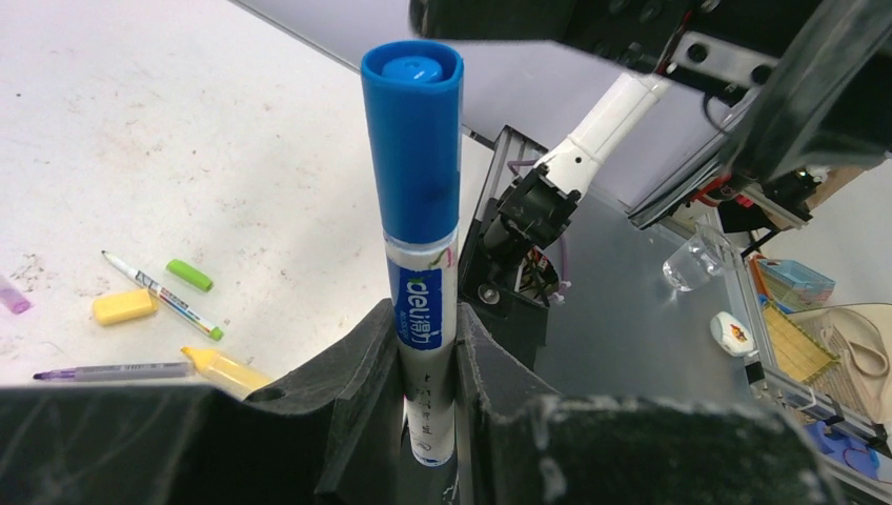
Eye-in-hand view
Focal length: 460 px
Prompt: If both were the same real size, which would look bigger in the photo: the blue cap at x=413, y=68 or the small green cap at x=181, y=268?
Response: the blue cap

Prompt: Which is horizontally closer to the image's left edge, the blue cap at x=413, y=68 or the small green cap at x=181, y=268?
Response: the small green cap

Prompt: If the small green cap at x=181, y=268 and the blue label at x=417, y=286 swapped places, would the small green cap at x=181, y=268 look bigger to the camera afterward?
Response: yes

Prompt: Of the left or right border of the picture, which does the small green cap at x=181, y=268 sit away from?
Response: right

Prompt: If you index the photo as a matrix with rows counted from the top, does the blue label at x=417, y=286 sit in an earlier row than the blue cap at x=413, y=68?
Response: no

